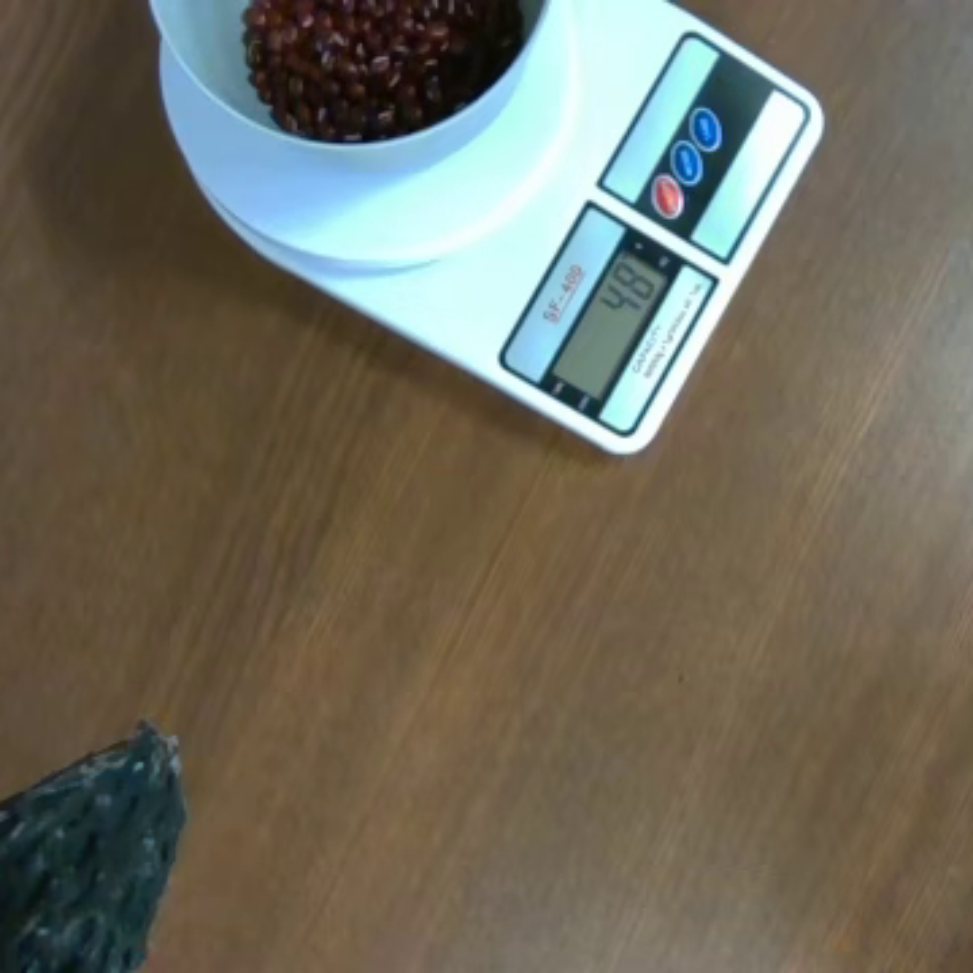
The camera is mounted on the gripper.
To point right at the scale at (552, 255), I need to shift 18 millimeters left and 9 millimeters up.
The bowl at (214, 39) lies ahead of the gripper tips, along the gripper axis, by 239 millimeters.
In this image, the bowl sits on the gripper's left.
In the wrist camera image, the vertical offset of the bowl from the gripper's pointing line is 79 millimeters up.
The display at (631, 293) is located 246 millimeters from the end effector's fingertips.
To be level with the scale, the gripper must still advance 248 millimeters.
